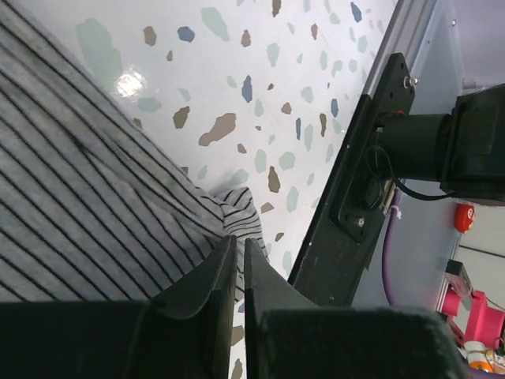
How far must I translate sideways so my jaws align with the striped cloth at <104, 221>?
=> Close to 5.9 cm left.
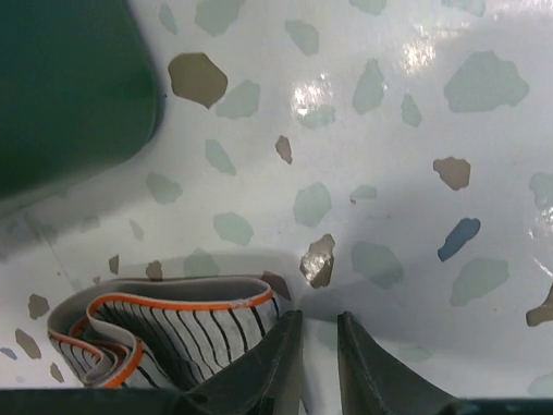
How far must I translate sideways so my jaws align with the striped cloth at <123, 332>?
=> Close to 6.8 cm left.
